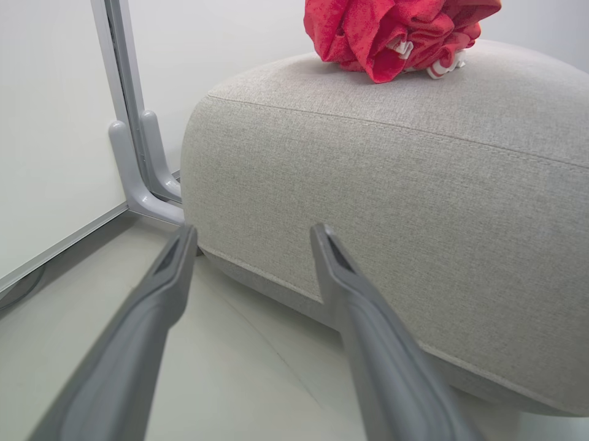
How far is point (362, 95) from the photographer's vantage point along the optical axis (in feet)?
0.99

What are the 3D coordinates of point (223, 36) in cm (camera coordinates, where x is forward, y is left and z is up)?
(71.4, 17.5, 46.1)

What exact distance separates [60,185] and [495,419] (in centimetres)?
70.4

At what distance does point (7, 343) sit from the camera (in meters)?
0.40

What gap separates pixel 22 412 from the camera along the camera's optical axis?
337 mm

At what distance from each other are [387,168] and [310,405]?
317mm

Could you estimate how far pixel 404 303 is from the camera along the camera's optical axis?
0.32m

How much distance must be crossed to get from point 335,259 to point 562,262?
246 mm

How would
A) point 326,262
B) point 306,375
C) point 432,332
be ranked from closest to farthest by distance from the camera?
point 326,262
point 432,332
point 306,375

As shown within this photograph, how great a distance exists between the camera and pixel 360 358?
6.7cm

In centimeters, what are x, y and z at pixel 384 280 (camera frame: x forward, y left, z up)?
(31.9, -9.2, -6.1)

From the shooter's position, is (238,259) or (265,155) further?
(238,259)

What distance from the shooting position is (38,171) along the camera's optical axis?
0.41 m

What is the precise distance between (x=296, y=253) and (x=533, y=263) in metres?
0.21

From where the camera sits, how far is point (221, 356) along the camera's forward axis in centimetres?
43.3

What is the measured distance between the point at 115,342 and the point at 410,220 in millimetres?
261

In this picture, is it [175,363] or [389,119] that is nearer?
[389,119]

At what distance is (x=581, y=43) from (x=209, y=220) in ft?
4.26

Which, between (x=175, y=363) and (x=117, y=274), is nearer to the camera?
(x=175, y=363)

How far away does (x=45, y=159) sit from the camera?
0.41 metres

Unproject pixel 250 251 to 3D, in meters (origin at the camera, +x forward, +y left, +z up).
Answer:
(0.394, 0.058, -0.041)

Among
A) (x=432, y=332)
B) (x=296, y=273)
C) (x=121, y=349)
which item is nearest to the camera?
(x=121, y=349)

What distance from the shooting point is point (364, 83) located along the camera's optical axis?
1.029 ft
